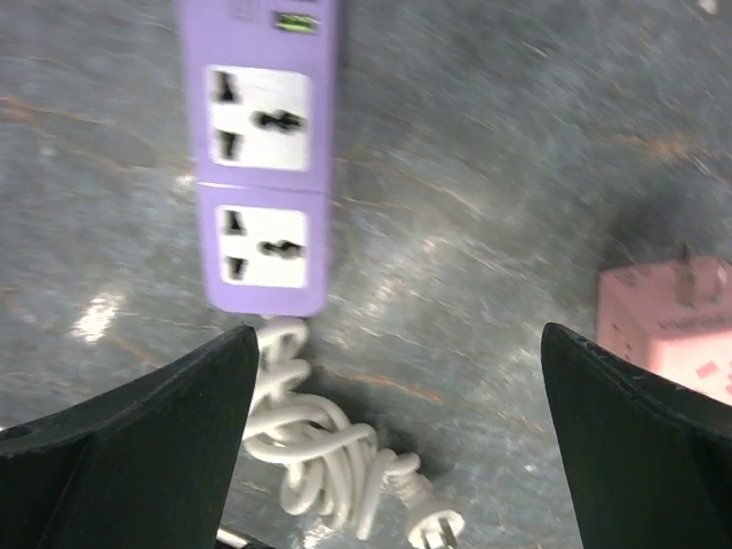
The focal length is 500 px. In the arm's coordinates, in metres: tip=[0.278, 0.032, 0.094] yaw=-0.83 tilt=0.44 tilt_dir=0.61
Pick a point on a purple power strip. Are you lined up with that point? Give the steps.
Purple power strip: pixel (259, 42)
Going straight down, the gripper lands at: (387, 234)
Offset right in the image ~ -0.041 m
Offset up in the image ~ 0.081 m
Image right, in the arm's axes = (cos(yaw), sin(yaw)) = (cos(-0.83), sin(-0.83)) = (0.675, -0.738)
Image up, in the arm's axes = (-sin(yaw), cos(yaw)) = (0.738, 0.675)
Move = offset right * image right + offset up * image up = -0.041 * (0.675, -0.738) + 0.081 * (0.738, 0.675) = (0.032, 0.085) m
Target = tip + move = (0.278, 0.032) + (0.032, 0.085) = (0.310, 0.117) m
Length of the move = sqrt(0.032**2 + 0.085**2) = 0.091 m
Lined up (within 0.02 m)? 0.091 >= 0.02, so no
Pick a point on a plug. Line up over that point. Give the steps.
Plug: pixel (693, 323)
Going straight down, the gripper lands at: (387, 234)
Offset right in the image ~ 0.120 m
Offset up in the image ~ -0.022 m
Image right, in the arm's axes = (cos(yaw), sin(yaw)) = (cos(-0.83), sin(-0.83)) = (0.675, -0.738)
Image up, in the arm's axes = (-sin(yaw), cos(yaw)) = (0.738, 0.675)
Move = offset right * image right + offset up * image up = 0.120 * (0.675, -0.738) + (-0.022) * (0.738, 0.675) = (0.065, -0.103) m
Target = tip + move = (0.278, 0.032) + (0.065, -0.103) = (0.343, -0.071) m
Length of the move = sqrt(0.065**2 + (-0.103)**2) = 0.122 m
Lined up before the move (within 0.02 m)? 0.122 >= 0.02, so no
